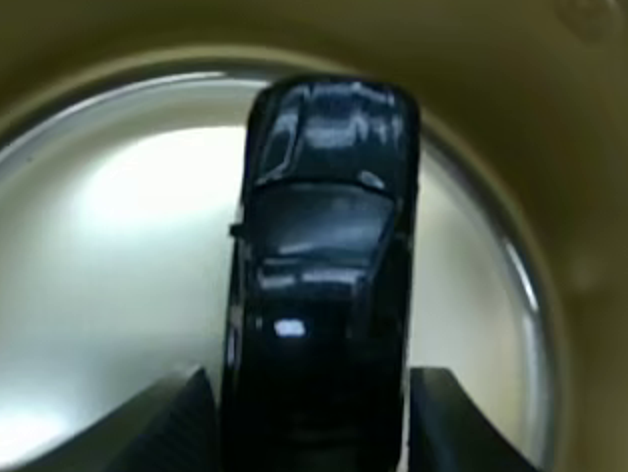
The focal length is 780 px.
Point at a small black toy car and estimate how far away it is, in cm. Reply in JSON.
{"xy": [325, 249], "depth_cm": 10.6}
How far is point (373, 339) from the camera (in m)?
0.107
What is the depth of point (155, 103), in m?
0.145
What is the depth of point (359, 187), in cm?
10.8
